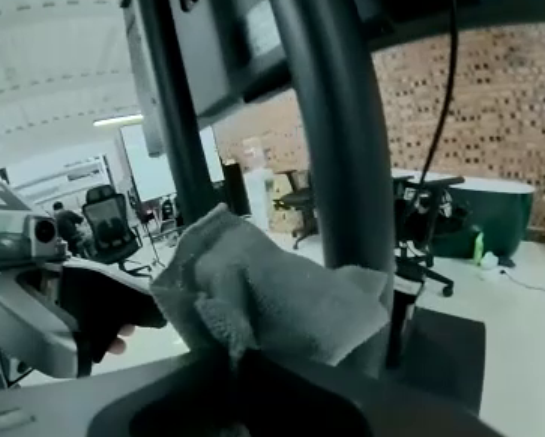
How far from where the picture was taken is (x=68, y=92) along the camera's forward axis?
2.344 metres

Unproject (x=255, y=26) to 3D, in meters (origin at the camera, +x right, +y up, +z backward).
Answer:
(-0.013, 0.237, -0.236)

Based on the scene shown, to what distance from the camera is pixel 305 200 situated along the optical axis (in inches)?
104.72

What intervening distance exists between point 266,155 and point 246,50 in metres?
3.330

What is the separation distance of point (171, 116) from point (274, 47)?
0.483 ft

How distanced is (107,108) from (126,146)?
279.5 centimetres

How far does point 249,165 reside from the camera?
12.322 ft

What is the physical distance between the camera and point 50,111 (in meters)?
2.731

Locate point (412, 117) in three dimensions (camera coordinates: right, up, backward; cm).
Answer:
(139.0, 99.3, -203.4)

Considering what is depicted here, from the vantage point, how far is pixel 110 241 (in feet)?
7.062

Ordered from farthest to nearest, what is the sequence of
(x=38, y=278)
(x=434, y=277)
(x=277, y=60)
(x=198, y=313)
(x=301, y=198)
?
(x=301, y=198), (x=434, y=277), (x=277, y=60), (x=38, y=278), (x=198, y=313)

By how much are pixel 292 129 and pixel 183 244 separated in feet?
10.659

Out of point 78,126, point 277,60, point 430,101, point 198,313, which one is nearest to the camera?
point 198,313

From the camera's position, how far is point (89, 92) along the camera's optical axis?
281.9 cm

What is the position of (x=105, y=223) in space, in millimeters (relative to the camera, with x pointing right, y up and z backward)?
(-1851, -26, -2127)

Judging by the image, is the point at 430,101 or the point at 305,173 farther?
the point at 305,173

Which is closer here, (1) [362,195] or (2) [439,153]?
(1) [362,195]

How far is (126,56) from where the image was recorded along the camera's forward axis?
2434mm

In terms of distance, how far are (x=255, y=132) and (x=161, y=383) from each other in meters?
3.741

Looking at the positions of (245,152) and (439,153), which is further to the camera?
(245,152)

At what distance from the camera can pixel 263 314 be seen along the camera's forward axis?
10.3 centimetres

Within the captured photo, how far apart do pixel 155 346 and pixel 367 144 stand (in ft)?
5.398

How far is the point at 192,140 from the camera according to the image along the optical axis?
0.268 m
